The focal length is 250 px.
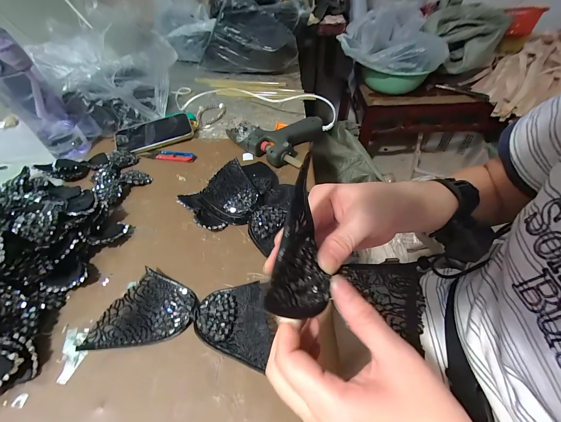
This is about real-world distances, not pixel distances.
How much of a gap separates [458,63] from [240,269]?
1368 mm

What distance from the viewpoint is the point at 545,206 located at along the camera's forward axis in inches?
8.57

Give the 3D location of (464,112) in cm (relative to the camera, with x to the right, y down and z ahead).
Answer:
(84.5, -44.9, 116.9)

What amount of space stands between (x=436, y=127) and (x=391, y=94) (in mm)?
338

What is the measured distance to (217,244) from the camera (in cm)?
38.0

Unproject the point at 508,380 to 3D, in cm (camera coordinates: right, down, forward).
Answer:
(21.2, 15.8, 23.9)

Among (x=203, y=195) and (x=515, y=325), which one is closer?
(x=515, y=325)

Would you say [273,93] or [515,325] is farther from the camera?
[273,93]

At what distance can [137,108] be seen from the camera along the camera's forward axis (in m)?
0.545

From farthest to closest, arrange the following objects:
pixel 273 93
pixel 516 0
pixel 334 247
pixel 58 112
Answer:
pixel 516 0
pixel 273 93
pixel 58 112
pixel 334 247

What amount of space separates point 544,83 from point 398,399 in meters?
1.498

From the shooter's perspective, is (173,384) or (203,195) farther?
(203,195)

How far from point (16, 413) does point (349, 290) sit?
1.159ft

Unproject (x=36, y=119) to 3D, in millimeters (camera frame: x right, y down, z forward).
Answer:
(-492, -184, 506)

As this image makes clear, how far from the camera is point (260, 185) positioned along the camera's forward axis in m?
0.438

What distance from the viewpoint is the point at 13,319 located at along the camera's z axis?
284mm

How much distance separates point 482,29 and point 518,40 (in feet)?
1.223

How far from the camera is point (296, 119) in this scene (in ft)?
2.063

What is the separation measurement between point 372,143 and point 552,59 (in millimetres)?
826

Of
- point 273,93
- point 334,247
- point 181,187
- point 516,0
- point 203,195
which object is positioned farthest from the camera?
point 516,0

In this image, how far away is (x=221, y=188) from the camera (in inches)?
16.28

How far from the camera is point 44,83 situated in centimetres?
46.6

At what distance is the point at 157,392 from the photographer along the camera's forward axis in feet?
0.868
